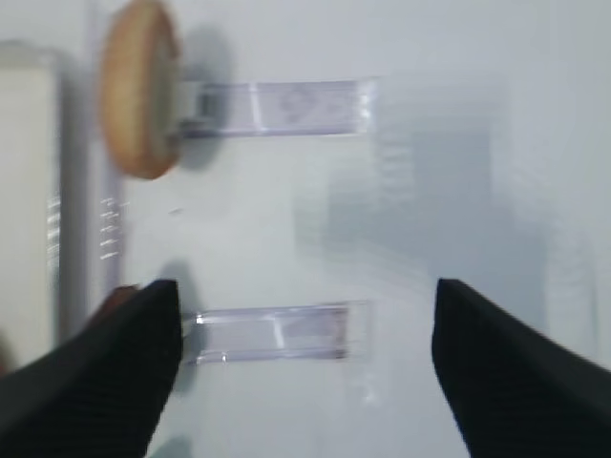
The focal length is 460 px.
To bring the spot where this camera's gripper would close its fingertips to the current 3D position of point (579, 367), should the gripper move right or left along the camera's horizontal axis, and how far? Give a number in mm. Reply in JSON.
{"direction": "right", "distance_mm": 45}

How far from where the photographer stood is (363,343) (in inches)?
12.29

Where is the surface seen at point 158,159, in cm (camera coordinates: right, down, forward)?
(-7.7, -2.8, 24.3)

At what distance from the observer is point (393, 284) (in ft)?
1.010

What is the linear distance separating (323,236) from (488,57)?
0.497 feet

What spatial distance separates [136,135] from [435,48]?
18.7cm

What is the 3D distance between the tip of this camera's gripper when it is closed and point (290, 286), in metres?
0.187

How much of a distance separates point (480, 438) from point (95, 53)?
312mm

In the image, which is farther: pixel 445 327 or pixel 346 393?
pixel 346 393

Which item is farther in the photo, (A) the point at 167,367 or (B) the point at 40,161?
(B) the point at 40,161

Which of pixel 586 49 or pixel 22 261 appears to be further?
pixel 22 261

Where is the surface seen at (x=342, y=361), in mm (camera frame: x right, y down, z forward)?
(23, 98, 314)

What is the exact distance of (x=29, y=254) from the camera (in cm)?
31.5

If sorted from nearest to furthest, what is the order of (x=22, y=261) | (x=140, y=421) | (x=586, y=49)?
(x=140, y=421) < (x=586, y=49) < (x=22, y=261)

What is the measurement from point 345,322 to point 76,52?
0.251 metres

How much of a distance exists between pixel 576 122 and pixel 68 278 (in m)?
0.344

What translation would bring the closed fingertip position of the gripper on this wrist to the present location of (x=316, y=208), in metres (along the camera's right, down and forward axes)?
(0.006, -0.029, 0.180)

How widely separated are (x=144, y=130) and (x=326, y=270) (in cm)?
14.5

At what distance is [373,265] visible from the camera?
0.306 metres

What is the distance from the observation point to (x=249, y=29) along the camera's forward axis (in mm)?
291

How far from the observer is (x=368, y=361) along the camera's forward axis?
0.314m

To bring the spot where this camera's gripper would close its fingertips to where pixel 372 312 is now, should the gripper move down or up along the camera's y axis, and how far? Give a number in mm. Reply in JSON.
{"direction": "down", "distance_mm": 40}

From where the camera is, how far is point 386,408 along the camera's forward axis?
12.49 inches

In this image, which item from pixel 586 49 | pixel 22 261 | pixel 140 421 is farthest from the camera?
pixel 22 261

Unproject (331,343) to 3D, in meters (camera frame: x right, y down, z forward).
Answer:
(0.016, 0.087, 0.312)

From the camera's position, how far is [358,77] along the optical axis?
0.293 meters

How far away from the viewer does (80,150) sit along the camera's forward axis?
1.022ft
